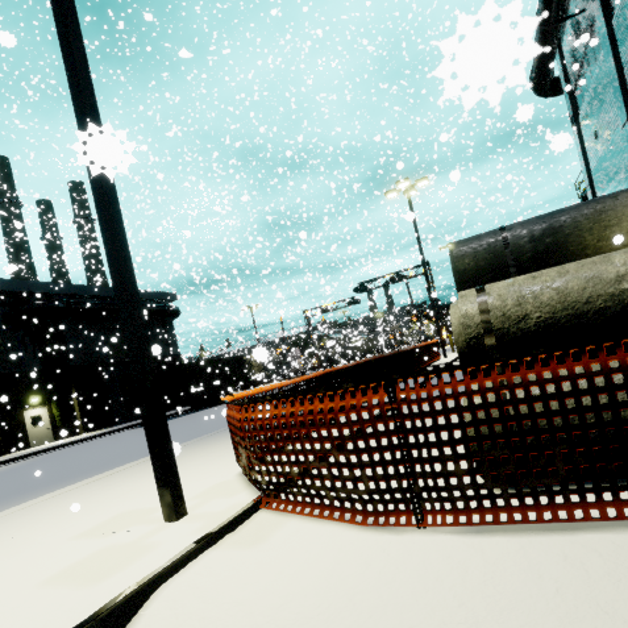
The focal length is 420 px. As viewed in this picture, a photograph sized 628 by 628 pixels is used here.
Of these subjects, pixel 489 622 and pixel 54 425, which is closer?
pixel 489 622

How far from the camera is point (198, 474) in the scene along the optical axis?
251 inches

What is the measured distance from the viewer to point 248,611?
2492 mm

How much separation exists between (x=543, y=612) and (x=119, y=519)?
459cm

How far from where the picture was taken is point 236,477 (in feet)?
18.3

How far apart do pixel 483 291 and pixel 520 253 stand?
6.20 m

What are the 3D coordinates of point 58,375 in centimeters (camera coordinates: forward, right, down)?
(2895, -1754, 440)

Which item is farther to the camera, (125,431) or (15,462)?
(125,431)

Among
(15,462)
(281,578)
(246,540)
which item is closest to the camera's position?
(281,578)

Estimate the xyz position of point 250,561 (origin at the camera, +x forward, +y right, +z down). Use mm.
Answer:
(3160, -500, 1972)

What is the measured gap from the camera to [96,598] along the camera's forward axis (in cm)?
283

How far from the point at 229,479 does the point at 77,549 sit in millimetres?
1943

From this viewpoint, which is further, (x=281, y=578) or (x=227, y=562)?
(x=227, y=562)

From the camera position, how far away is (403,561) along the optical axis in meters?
2.67

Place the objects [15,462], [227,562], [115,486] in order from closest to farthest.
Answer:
[227,562] → [115,486] → [15,462]

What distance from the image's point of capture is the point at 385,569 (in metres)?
2.62

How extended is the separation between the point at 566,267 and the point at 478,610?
3213mm

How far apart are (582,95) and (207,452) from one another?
25.1 m

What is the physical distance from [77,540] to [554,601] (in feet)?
14.9

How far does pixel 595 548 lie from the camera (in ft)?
7.70

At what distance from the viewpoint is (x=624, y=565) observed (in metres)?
2.12

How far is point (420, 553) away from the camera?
2.74 metres

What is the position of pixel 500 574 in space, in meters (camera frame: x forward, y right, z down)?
(2.30, 1.09, 1.53)
